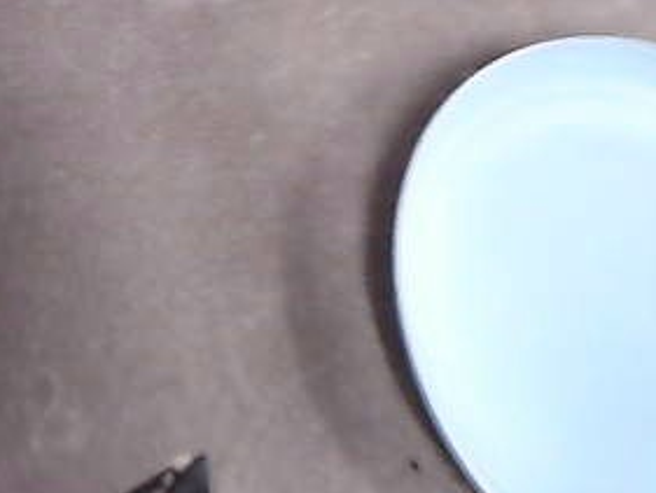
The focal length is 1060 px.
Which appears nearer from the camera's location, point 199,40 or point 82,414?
point 82,414

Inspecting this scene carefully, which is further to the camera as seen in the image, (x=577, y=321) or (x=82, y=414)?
(x=577, y=321)

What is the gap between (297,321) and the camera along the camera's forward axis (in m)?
0.331

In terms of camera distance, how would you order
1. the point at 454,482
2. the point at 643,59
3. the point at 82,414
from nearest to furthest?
the point at 82,414, the point at 454,482, the point at 643,59

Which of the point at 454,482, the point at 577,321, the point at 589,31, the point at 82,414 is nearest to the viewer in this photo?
the point at 82,414

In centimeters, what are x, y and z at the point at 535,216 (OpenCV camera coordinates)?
(7.3, -1.1, 36.7)

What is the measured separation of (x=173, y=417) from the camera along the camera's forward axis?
30.8 cm

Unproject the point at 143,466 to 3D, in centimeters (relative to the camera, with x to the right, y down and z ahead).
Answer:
(-5.0, 6.0, 30.0)

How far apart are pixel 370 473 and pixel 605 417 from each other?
85 millimetres

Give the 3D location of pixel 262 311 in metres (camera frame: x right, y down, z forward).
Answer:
(-0.020, 0.020, 0.329)

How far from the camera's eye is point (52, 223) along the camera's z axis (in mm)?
322

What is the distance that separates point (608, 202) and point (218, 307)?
0.150m

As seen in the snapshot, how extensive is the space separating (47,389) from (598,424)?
6.70 inches

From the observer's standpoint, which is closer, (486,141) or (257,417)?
(257,417)

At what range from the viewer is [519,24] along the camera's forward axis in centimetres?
41.5

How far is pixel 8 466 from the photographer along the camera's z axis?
291 mm

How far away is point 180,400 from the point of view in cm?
31.0

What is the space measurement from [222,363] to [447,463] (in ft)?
0.247

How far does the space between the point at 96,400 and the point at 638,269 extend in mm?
191

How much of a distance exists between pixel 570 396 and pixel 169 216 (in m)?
0.141

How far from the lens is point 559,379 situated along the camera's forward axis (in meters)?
0.345

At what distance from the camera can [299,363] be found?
0.325 metres

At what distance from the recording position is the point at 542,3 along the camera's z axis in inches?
16.67
